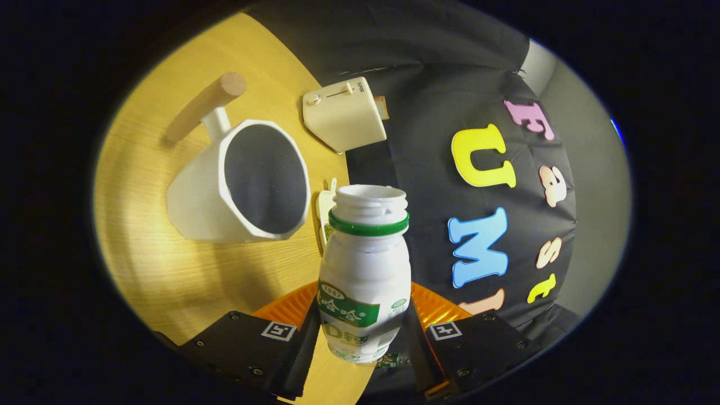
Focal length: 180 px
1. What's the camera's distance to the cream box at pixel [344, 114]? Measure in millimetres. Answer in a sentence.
From where the picture was taken, the cream box at pixel [344, 114] is about 315 millimetres away.
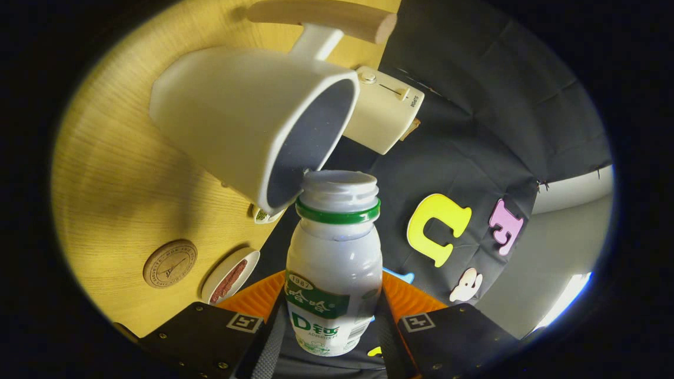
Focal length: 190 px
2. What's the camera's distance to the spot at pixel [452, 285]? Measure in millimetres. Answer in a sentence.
From where the picture was taken, the spot at pixel [452, 285] is about 734 millimetres away.
